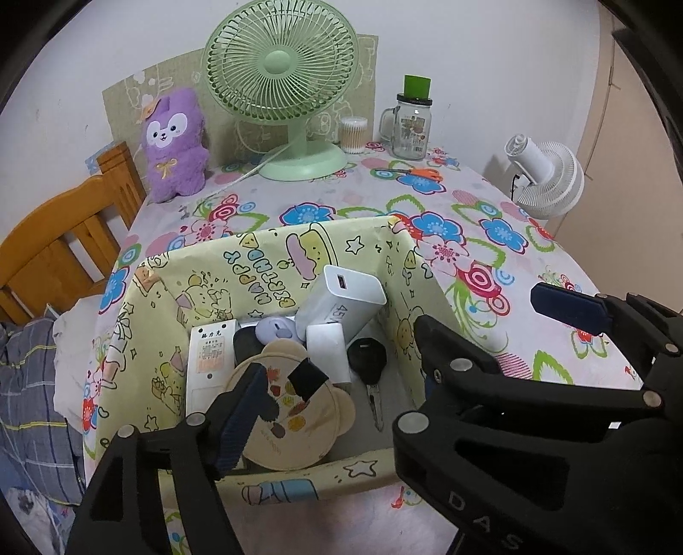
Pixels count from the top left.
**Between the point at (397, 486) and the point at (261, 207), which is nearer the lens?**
The point at (397, 486).

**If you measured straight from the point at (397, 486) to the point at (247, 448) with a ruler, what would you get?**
10.7 centimetres.

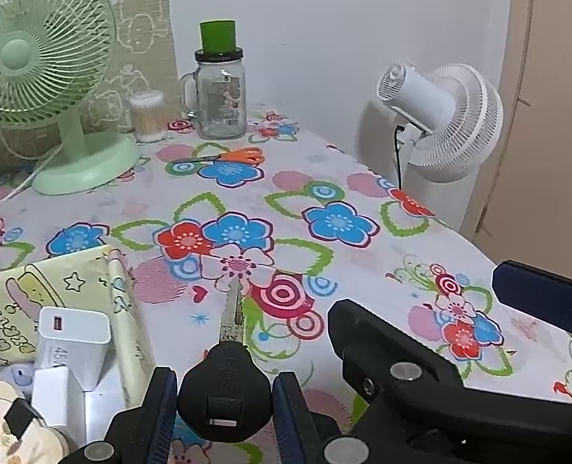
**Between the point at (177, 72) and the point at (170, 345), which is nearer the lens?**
The point at (170, 345).

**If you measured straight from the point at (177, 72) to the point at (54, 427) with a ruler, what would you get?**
61.0 centimetres.

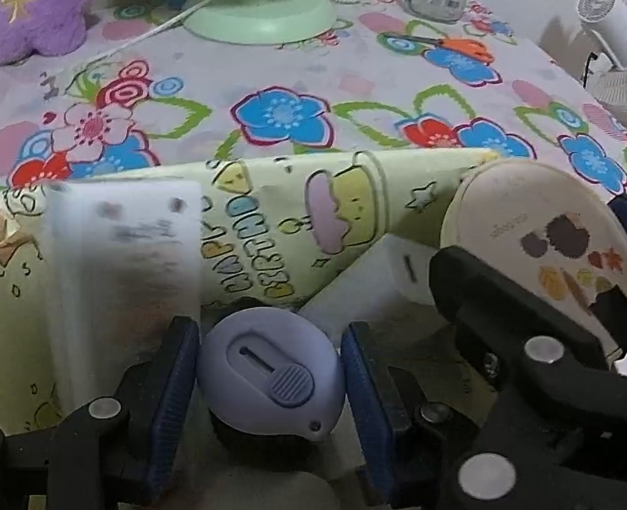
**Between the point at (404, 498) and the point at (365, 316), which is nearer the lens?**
The point at (404, 498).

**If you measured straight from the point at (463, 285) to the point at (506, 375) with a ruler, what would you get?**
3.0 centimetres.

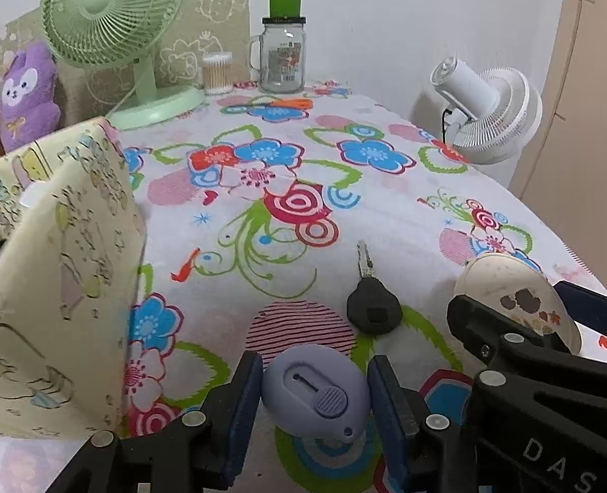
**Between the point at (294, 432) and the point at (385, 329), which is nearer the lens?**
The point at (294, 432).

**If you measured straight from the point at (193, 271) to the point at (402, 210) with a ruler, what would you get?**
16.6 centimetres.

